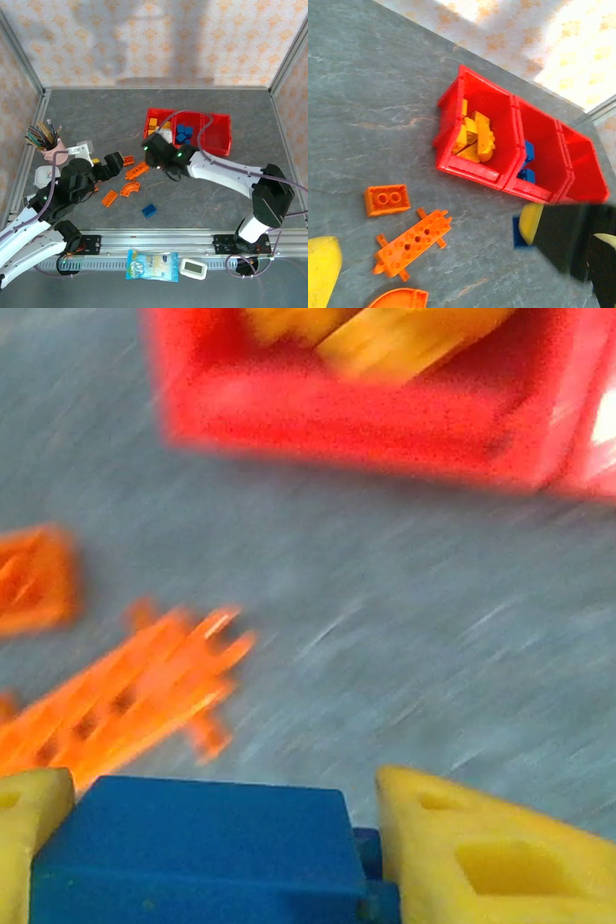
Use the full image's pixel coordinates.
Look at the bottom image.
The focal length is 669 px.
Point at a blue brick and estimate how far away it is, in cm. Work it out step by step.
Position in the image: (204, 867)
Opposite edges: (32, 871), (363, 871)
Span in the image = 363 − 32 = 331 px
Physical span ≈ 3.6 cm
Depth = focal length × physical span ÷ span in the image = 669 × 3.6 ÷ 331 = 7.3 cm
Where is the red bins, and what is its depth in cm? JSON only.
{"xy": [355, 429], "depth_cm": 20.2}
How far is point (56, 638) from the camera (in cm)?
25.2
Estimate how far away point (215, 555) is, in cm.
24.3
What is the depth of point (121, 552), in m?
0.252
